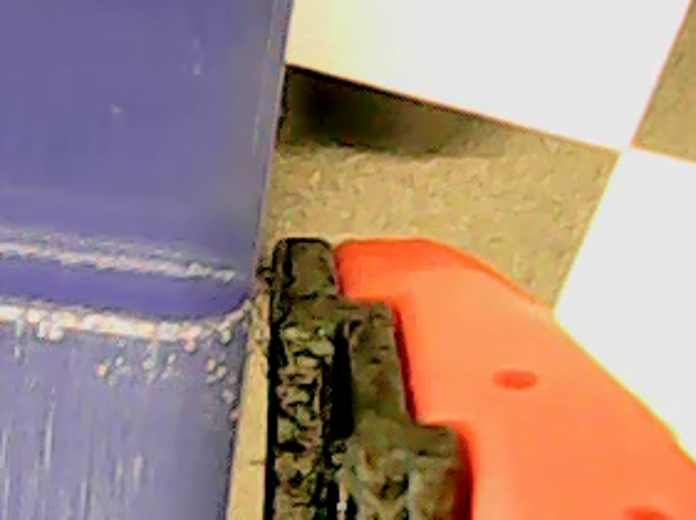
Q1. Estimate depth: pixel x=635, y=286. (in centimetres)
A1. 7.5

Q2. What distance separates pixel x=613, y=305 from the camera (centimetres)?
A2. 7.5

Q3. How far off is pixel x=613, y=305 from pixel x=528, y=226 (centimetres)?
A3. 0.6

Q4. What's the depth of pixel x=372, y=199 in this frame (centimetres)?
A4. 7.2

Q5. What's the length of the vector from pixel x=635, y=286 to pixel x=486, y=243 (centimetres)?
A5. 0.7

Q6. Does pixel x=528, y=226 sit beyond the 5 cm mark from the camera? (yes/no)
A6. Yes

Q7. Is pixel x=486, y=243 less than 10 cm away from where the picture was taken? (yes/no)
A7. Yes

